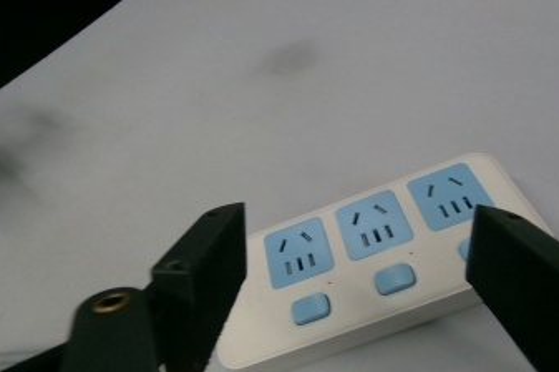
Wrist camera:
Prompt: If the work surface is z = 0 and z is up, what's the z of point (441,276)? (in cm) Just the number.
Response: 3

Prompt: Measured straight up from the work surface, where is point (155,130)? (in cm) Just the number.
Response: 0

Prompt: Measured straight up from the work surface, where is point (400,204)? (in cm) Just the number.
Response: 3

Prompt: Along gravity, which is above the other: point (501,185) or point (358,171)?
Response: point (501,185)

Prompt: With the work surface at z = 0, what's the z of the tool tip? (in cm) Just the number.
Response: 10

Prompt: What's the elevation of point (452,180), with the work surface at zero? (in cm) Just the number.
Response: 3

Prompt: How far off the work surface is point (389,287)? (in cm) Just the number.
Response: 3

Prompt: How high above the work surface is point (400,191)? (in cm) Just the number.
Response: 3

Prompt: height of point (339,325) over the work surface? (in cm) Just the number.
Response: 3

